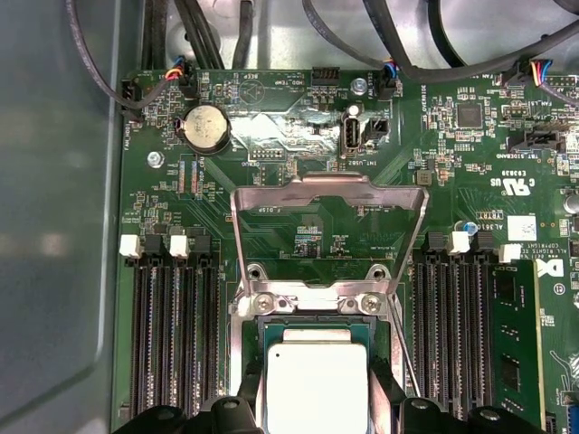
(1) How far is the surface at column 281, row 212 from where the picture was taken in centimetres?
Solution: 16.4 cm
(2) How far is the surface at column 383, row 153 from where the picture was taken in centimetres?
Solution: 16.6 cm
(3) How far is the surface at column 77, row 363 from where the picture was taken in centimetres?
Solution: 13.6 cm
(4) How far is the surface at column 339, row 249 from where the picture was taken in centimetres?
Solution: 16.2 cm
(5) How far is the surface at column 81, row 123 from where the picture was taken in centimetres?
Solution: 13.9 cm
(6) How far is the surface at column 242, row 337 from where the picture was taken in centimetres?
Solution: 15.8 cm
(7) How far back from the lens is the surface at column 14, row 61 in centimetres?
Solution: 10.5 cm
